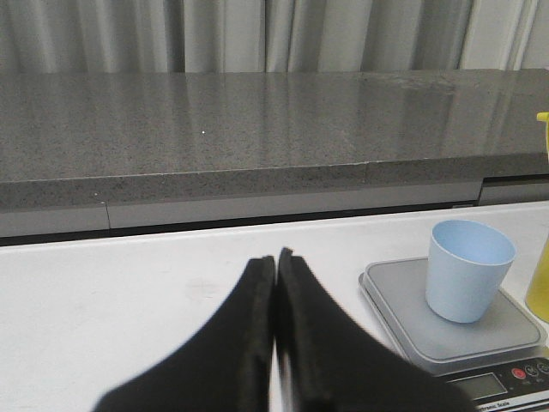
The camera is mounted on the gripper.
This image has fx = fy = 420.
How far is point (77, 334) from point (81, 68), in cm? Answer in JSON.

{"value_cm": 84.8}

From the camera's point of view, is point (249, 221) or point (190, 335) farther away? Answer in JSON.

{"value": "point (249, 221)"}

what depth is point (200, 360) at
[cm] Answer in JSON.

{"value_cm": 6.6}

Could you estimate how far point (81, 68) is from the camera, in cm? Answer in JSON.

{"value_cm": 109.0}

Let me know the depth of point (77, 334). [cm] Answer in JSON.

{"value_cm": 43.9}

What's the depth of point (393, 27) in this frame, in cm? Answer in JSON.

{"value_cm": 121.2}

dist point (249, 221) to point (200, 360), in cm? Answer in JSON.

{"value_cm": 57.1}

